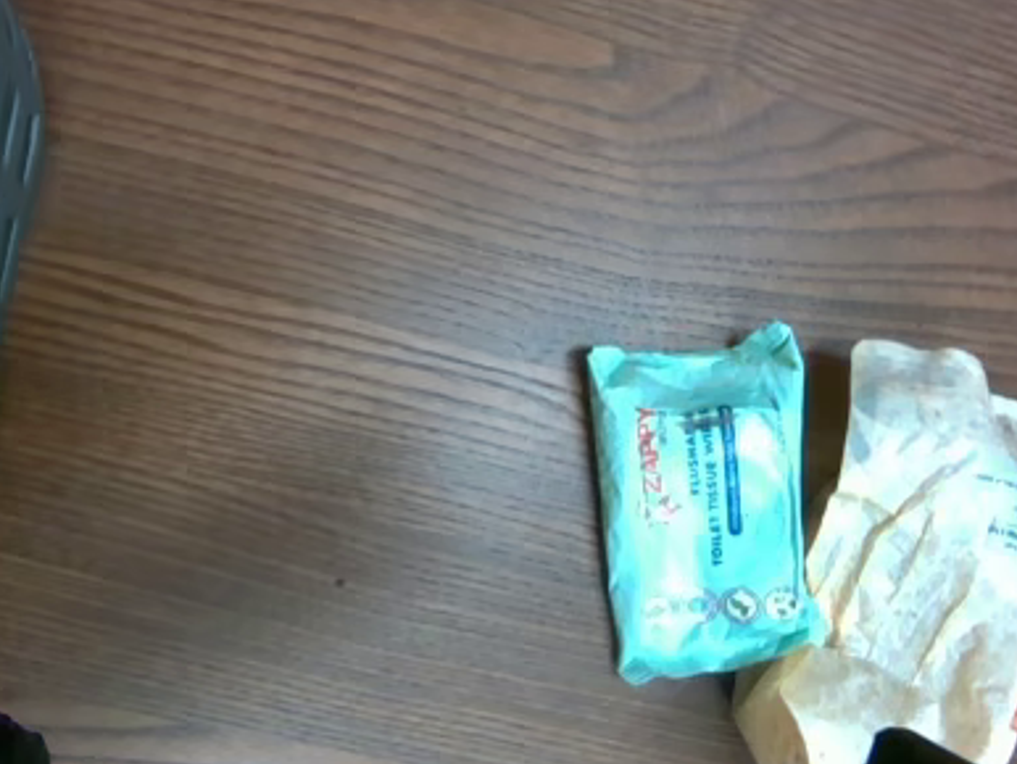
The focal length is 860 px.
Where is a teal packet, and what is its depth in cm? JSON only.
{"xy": [694, 412], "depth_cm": 30.6}
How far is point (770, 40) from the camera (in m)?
0.323
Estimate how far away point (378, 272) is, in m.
0.314
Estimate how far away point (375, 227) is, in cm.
31.3
